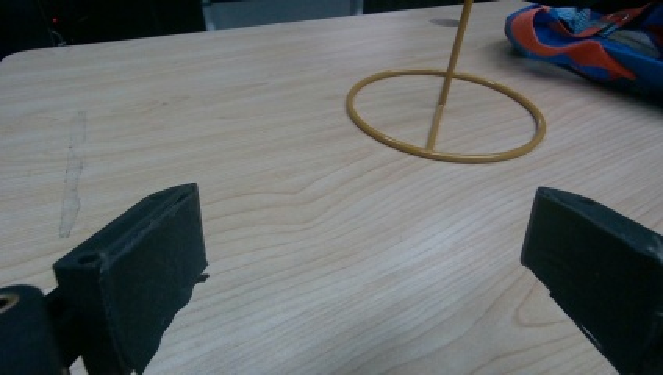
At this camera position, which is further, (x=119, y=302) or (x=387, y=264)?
(x=387, y=264)

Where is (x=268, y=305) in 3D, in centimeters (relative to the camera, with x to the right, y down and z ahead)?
(-2.7, 5.1, 14.6)

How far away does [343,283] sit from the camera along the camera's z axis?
0.15 m

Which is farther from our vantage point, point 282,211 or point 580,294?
point 282,211

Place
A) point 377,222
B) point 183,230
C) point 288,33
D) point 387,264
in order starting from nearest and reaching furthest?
point 183,230, point 387,264, point 377,222, point 288,33

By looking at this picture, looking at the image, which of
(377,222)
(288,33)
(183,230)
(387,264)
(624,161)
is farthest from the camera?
(288,33)

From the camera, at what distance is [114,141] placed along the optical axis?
0.24 meters

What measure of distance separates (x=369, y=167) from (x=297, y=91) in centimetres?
13.0

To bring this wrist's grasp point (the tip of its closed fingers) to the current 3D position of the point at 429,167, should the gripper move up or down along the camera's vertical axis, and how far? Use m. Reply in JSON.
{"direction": "up", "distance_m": 0.021}

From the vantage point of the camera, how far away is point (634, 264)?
63 millimetres

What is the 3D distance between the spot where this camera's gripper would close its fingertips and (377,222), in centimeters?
7.4

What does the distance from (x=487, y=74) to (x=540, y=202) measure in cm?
31.4

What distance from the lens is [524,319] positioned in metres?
0.14

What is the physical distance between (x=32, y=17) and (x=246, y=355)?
1380 millimetres

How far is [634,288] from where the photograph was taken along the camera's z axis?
0.06 metres

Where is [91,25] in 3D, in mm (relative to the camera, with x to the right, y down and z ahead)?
(-1092, -739, 1531)

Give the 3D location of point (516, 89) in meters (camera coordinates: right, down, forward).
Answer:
(0.179, -0.095, 0.325)

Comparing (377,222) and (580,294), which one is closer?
(580,294)

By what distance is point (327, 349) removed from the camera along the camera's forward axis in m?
0.13

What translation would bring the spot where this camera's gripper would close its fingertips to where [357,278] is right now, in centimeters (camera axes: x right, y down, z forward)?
(0.2, 3.5, 4.3)

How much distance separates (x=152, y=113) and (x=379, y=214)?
209mm

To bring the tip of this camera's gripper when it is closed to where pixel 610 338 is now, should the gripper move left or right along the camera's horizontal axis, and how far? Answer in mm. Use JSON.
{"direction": "right", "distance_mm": 47}

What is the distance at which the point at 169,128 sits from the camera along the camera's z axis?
25.7 centimetres

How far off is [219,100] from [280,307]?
211mm

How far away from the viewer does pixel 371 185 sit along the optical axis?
0.21 meters

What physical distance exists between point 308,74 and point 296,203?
193 mm

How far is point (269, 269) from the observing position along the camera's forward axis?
0.526 feet
